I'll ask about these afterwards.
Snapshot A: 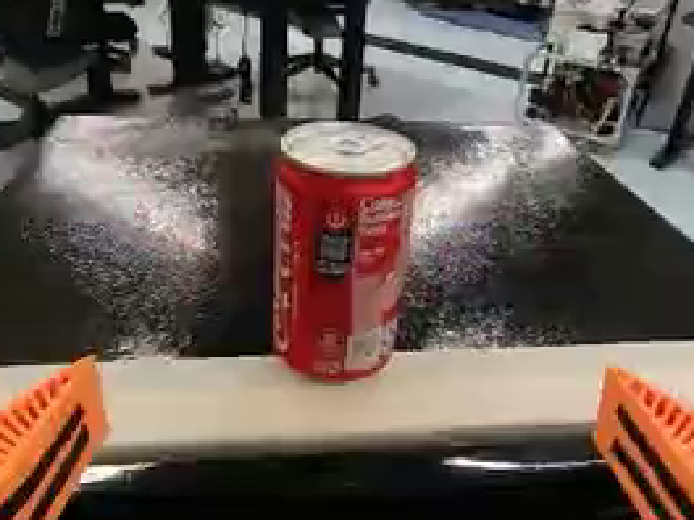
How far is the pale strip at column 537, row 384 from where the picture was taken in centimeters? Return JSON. {"estimate_cm": 29.7}
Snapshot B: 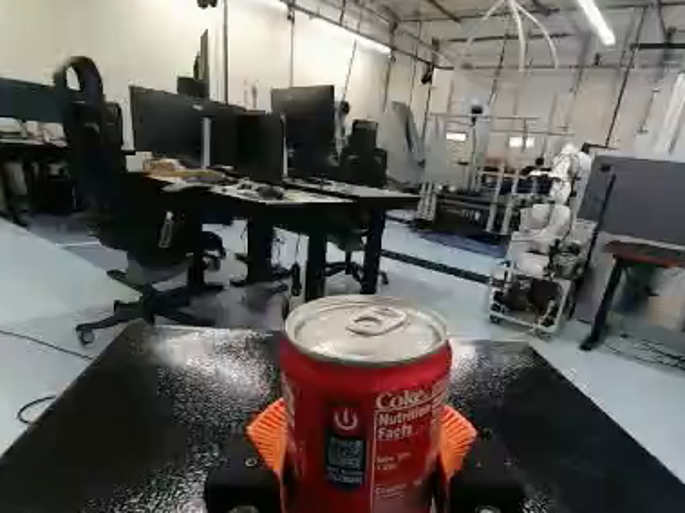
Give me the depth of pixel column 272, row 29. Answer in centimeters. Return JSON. {"estimate_cm": 683.1}
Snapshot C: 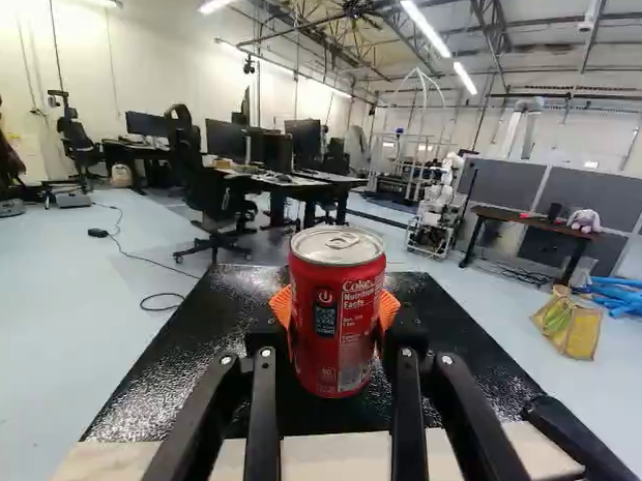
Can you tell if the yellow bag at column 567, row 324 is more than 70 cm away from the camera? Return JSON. {"estimate": true}
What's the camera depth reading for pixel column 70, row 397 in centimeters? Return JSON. {"estimate_cm": 97.2}
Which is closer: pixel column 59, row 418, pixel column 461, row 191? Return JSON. {"estimate": "pixel column 59, row 418"}
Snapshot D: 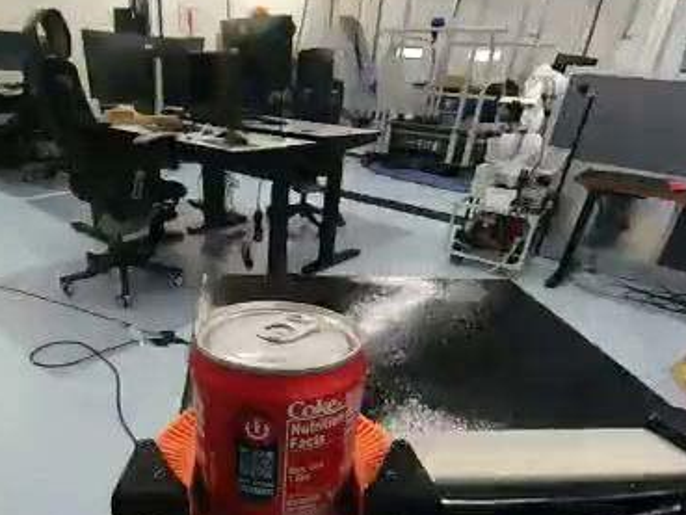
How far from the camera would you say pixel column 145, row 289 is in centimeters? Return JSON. {"estimate_cm": 228.7}
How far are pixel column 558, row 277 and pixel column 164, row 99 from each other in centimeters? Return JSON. {"estimate_cm": 269.7}
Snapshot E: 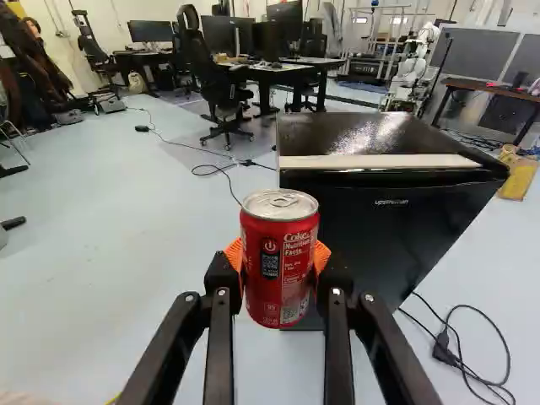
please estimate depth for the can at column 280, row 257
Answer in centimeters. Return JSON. {"estimate_cm": 14.2}
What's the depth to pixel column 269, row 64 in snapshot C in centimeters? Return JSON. {"estimate_cm": 602.0}
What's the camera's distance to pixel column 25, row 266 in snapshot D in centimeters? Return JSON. {"estimate_cm": 236.6}
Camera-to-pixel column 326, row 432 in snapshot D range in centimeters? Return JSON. {"estimate_cm": 13.5}
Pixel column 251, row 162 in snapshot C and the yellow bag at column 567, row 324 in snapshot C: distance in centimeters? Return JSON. {"estimate_cm": 301.9}
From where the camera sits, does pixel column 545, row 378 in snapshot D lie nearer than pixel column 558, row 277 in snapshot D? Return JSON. {"estimate": true}
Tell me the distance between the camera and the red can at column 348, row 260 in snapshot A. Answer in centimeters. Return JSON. {"estimate_cm": 25.1}
